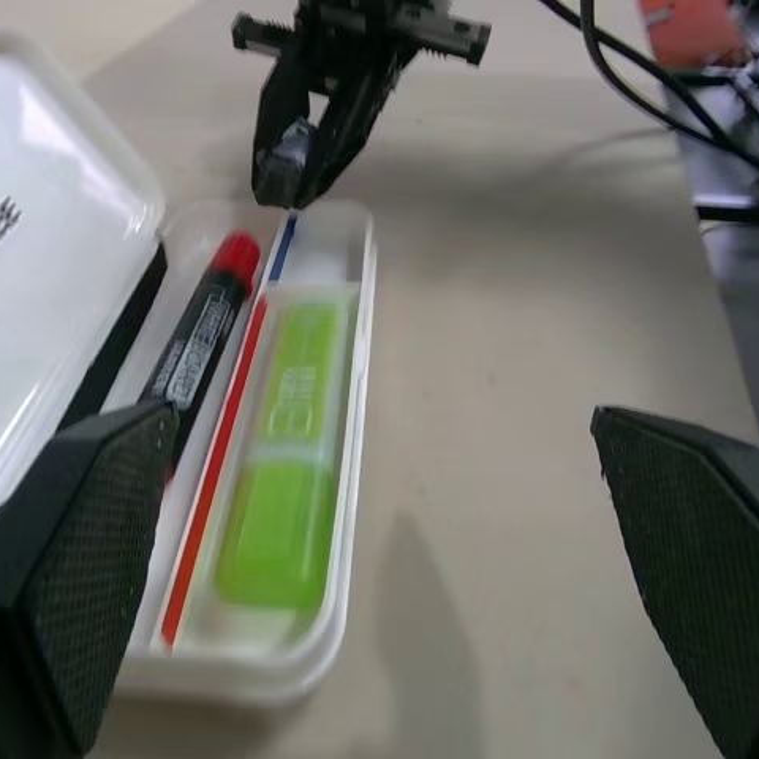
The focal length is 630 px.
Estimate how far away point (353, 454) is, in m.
0.190
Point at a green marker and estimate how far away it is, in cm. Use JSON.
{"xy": [277, 536], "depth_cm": 16.7}
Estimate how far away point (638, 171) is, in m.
0.325
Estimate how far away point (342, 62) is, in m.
0.253
